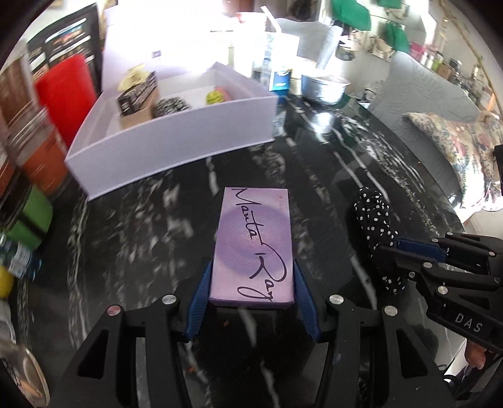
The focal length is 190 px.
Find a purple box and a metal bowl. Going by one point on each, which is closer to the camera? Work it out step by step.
Purple box: pixel (252, 274), depth ≈ 11.0 cm
Metal bowl: pixel (323, 88), depth ≈ 25.7 cm
Comparison: 11.0 < 25.7
Closer to the camera: purple box
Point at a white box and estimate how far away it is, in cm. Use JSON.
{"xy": [107, 158], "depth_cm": 13.7}
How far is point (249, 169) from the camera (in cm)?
18.8
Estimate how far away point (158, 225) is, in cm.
14.7
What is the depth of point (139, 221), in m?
0.148
